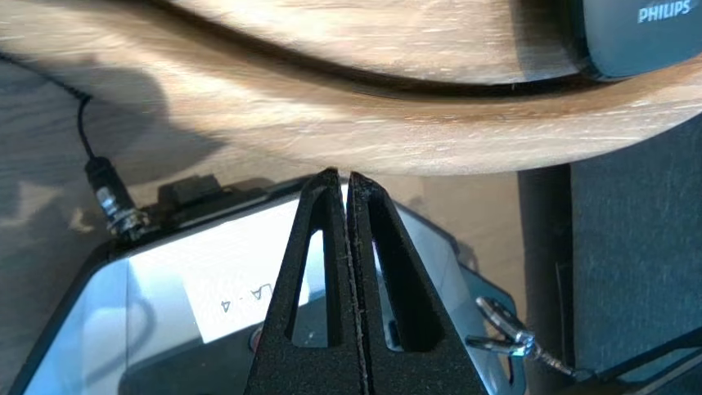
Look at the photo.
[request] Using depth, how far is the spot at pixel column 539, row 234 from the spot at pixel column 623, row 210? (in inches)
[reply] They're about 6.4 in apart.
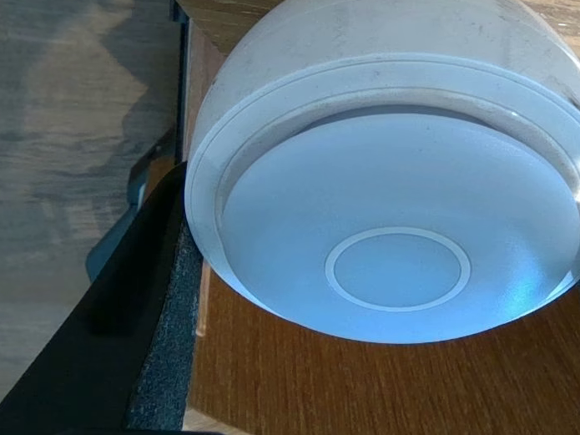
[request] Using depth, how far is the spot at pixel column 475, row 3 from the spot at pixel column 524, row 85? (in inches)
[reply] They're about 0.7 in apart.
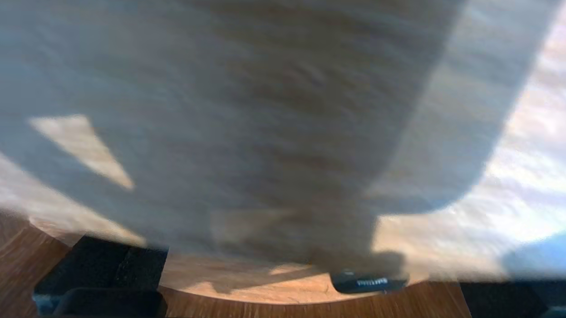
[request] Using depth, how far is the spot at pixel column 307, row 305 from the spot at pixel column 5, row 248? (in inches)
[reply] They're about 7.0 in apart.
